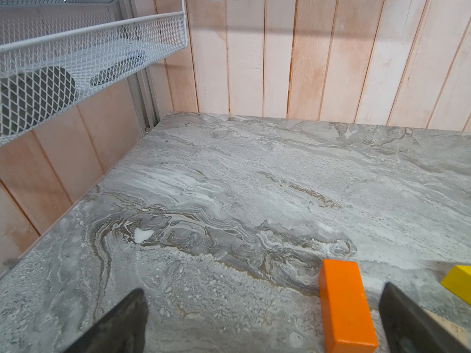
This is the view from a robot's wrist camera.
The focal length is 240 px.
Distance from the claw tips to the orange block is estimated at 0.104 m.
